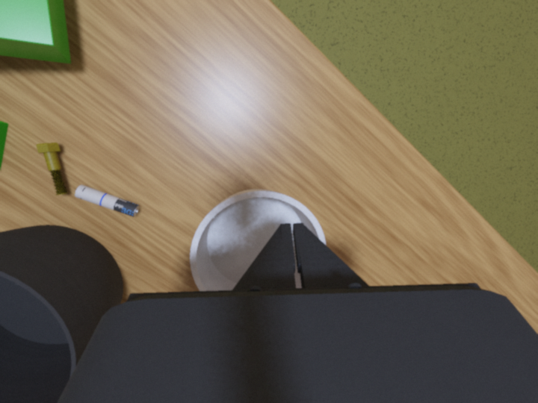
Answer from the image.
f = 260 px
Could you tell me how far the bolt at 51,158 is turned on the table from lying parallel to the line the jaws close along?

85°

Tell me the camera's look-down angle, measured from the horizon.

77°

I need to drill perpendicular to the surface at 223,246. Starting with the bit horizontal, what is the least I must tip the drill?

90°

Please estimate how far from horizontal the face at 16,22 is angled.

17°

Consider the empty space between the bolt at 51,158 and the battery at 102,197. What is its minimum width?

7 mm

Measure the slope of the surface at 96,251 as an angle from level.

82°

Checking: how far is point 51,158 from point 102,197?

43 mm

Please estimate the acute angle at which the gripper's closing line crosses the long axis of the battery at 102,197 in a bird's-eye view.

25°

